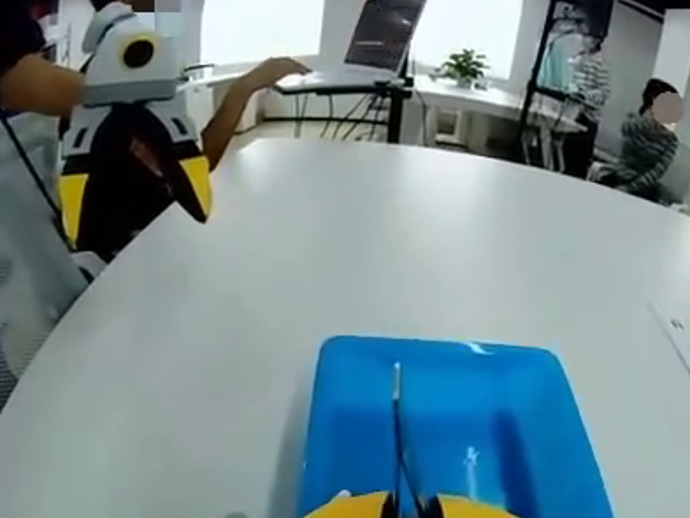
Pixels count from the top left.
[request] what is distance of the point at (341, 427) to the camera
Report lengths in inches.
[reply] 7.3 inches.
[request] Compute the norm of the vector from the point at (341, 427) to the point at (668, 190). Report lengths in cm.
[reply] 221.8 centimetres.
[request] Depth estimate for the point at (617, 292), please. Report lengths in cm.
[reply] 31.0 centimetres.
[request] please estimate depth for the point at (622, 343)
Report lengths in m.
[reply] 0.245 metres.
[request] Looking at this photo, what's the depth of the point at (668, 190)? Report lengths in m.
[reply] 1.452 metres.
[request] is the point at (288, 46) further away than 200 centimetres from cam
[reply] Yes.
